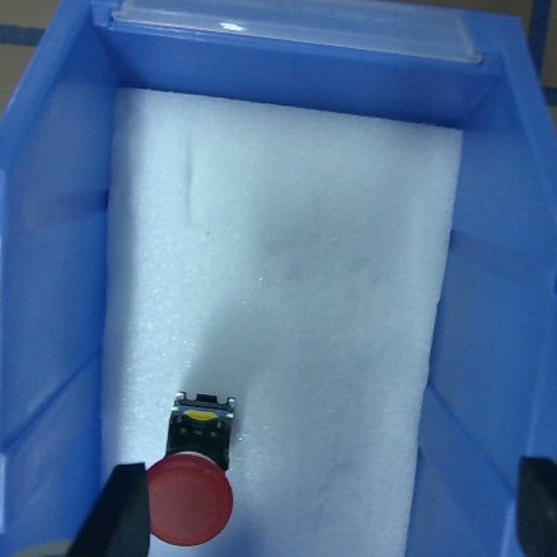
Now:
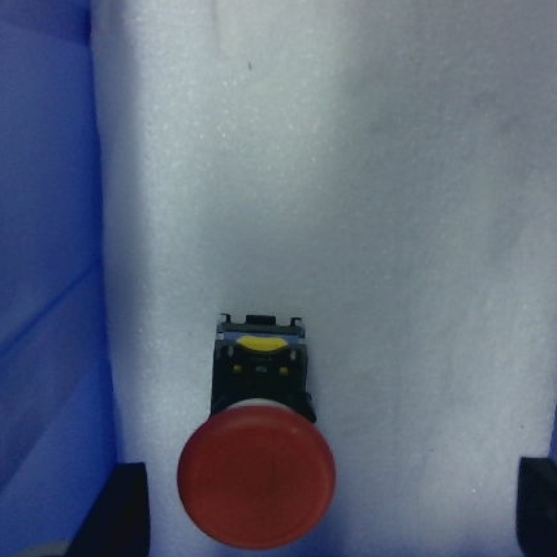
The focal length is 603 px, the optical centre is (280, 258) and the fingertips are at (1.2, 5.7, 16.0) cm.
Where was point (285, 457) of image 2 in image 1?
[201, 488]
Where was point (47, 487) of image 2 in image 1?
[55, 501]
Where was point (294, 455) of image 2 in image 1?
[206, 487]
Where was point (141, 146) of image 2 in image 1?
[133, 278]
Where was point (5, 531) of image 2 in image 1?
[31, 524]
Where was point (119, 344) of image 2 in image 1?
[108, 408]
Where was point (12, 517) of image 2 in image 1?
[34, 516]
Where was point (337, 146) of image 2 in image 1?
[263, 285]
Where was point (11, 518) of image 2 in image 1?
[34, 517]
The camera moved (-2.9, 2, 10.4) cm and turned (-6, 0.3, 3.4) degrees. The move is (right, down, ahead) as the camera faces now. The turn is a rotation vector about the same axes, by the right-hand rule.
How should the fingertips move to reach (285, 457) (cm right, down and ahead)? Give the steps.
Match in image 1: (201, 488)
Lens distortion: small
With the camera's turn undone = (201, 488) rotated by (6, -0.3, -3.4) degrees = (212, 423)
Disparity in x = 212 - 285 = -73 px
Pixels from centre = 212 - 280 = -68 px
Depth = (focal length · move right - pixels from centre · move ahead) / disparity = (603 · (-2.9) - (-68) · 10.4) / (-73) = (-1748.7 - (-707.2)) / (-73) = -1041.5 / (-73) = 14.3 cm
Right of the camera = (x - centre x) · depth / focal length = (285 - 280) · 14.3 / 603 = 0.1 cm
Down from the camera = (y - centre y) · depth / focal length = (457 - 258) · 14.3 / 603 = 4.7 cm
Offset = (right, down, depth) - fingertips = (0.1, 4.7, 14.3) - (1.2, 5.7, 16.0) = (-1.1, -1.0, -1.7) cm
Between the fingers? maybe
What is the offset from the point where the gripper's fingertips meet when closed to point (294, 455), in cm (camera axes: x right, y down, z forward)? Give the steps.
Match in image 1: (206, 487)
Lens distortion: small
With the camera's turn undone = (206, 487) rotated by (6, -0.3, -3.4) degrees = (217, 421)
Disparity in x = 217 - 294 = -77 px
Pixels from centre = 217 - 280 = -63 px
Depth = (focal length · move right - pixels from centre · move ahead) / disparity = (603 · (-2.9) - (-63) · 10.4) / (-77) = (-1748.7 - (-655.2)) / (-77) = -1093.5 / (-77) = 14.2 cm
Right of the camera = (x - centre x) · depth / focal length = (294 - 280) · 14.2 / 603 = 0.3 cm
Down from the camera = (y - centre y) · depth / focal length = (455 - 258) · 14.2 / 603 = 4.6 cm
Offset = (right, down, depth) - fingertips = (0.3, 4.6, 14.2) - (1.2, 5.7, 16.0) = (-0.9, -1.1, -1.8) cm
Between the fingers? maybe
